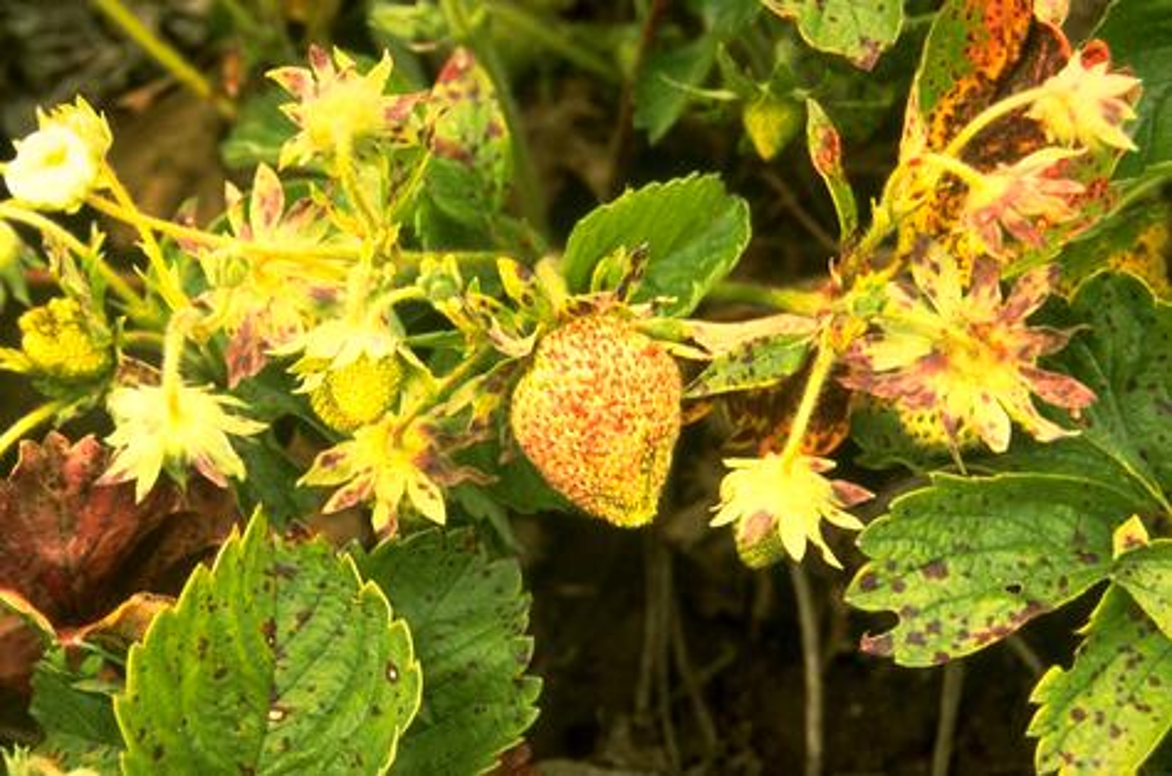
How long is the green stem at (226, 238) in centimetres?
3.5
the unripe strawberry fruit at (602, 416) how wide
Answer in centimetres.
2.2
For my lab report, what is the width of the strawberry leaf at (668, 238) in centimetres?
1.8
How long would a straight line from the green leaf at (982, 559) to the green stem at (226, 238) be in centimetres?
10.8
